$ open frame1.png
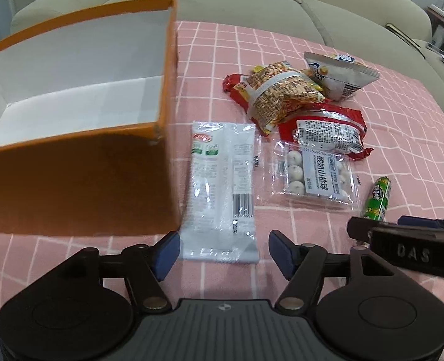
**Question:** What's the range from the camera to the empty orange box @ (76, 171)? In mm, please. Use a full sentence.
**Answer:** The empty orange box @ (76, 171) sits 95 mm from the camera.

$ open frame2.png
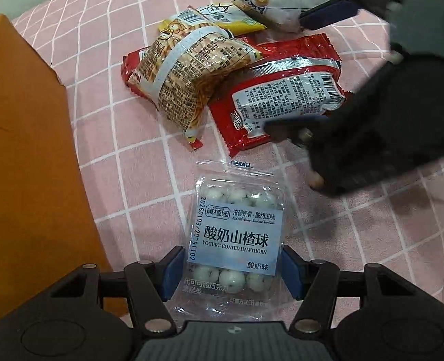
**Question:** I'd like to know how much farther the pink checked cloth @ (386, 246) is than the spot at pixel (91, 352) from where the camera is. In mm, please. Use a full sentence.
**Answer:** The pink checked cloth @ (386, 246) is farther from the camera than the spot at pixel (91, 352) by 124 mm.

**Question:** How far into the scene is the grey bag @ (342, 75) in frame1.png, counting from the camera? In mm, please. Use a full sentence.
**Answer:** The depth of the grey bag @ (342, 75) in frame1.png is 250 mm.

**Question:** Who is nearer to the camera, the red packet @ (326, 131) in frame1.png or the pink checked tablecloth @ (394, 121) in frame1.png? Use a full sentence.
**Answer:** Between the red packet @ (326, 131) in frame1.png and the pink checked tablecloth @ (394, 121) in frame1.png, the one more in the foreground is the red packet.

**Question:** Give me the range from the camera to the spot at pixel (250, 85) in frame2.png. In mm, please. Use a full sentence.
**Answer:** From the look of it, the spot at pixel (250, 85) in frame2.png is 181 mm from the camera.

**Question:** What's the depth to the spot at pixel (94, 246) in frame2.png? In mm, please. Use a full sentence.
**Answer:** The spot at pixel (94, 246) in frame2.png lies at roughly 155 mm from the camera.

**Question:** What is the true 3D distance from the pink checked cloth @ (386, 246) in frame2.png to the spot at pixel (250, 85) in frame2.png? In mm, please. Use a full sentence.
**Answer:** Taking depth into account, the pink checked cloth @ (386, 246) in frame2.png and the spot at pixel (250, 85) in frame2.png are 166 mm apart.

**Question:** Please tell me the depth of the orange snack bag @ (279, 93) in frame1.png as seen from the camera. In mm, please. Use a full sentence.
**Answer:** Seen from the camera, the orange snack bag @ (279, 93) in frame1.png lies at a depth of 217 mm.

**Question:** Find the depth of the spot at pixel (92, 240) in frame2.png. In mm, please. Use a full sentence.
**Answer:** Measured from the camera, the spot at pixel (92, 240) in frame2.png is 154 mm away.

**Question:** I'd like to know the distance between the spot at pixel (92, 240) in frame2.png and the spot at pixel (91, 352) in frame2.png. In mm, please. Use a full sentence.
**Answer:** The distance from the spot at pixel (92, 240) in frame2.png to the spot at pixel (91, 352) in frame2.png is 123 mm.

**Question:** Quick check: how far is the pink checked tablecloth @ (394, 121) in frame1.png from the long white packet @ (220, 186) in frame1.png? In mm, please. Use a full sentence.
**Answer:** The distance from the pink checked tablecloth @ (394, 121) in frame1.png to the long white packet @ (220, 186) in frame1.png is 325 mm.

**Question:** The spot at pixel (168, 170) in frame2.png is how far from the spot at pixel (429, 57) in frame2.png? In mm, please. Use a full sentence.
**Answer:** The segment joining the spot at pixel (429, 57) in frame2.png and the spot at pixel (168, 170) in frame2.png has a length of 181 mm.

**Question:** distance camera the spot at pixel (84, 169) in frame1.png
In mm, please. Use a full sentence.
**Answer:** The distance from the camera to the spot at pixel (84, 169) in frame1.png comes out to 95 mm.

